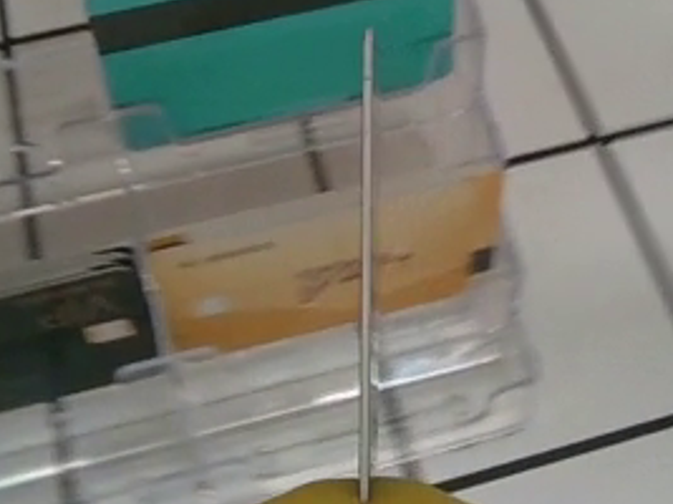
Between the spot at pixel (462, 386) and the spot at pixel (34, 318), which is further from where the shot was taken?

spot at pixel (462, 386)

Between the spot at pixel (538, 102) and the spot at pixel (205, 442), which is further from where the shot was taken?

spot at pixel (538, 102)

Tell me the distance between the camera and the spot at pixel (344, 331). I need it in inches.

12.7

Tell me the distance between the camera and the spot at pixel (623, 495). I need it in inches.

11.9

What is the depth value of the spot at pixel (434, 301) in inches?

11.8

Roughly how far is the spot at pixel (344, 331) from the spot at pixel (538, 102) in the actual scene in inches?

4.5

